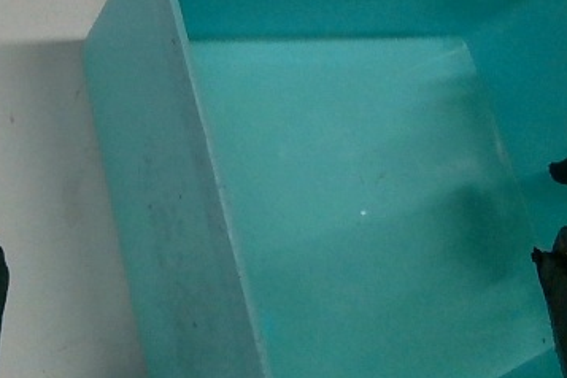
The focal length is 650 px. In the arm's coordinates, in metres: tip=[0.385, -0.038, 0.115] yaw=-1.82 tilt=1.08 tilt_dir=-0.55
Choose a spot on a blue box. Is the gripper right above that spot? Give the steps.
Blue box: at (337, 102)
Going straight down, the gripper lands at: (24, 371)
Offset right in the picture ≈ 0.162 m
Offset up in the picture ≈ 0.151 m
Picture right, in the arm's axes = (cos(yaw), sin(yaw)) = (cos(-1.82), sin(-1.82)) = (-0.247, -0.969)
Picture up, in the arm's axes = (-sin(yaw), cos(yaw)) = (0.969, -0.247)
Move = offset right * picture right + offset up * picture up = 0.162 * (-0.247, -0.969) + 0.151 * (0.969, -0.247) = (0.106, -0.194) m
New position = tip + move = (0.385, -0.038) + (0.106, -0.194) = (0.491, -0.232) m
Length of the move = sqrt(0.106^2 + (-0.194)^2) = 0.221 m
Lined up (within 0.02 m)? 0.221 >= 0.02, so no
